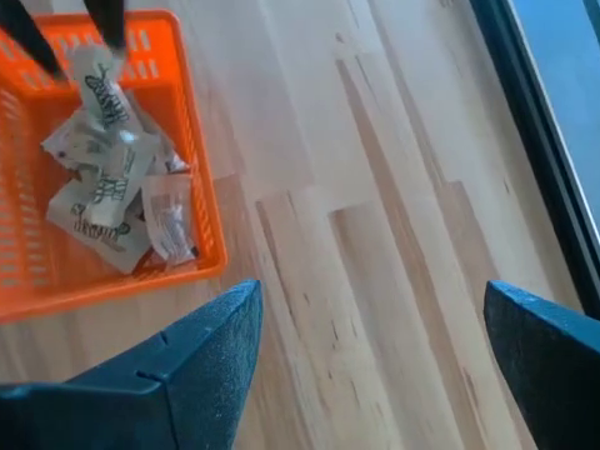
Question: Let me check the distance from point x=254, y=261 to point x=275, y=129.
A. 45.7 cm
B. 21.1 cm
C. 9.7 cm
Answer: C. 9.7 cm

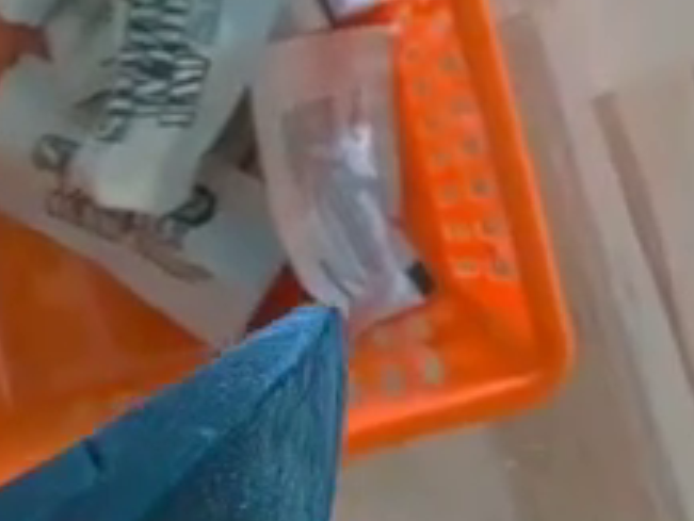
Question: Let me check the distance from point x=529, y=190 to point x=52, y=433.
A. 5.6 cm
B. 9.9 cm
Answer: B. 9.9 cm

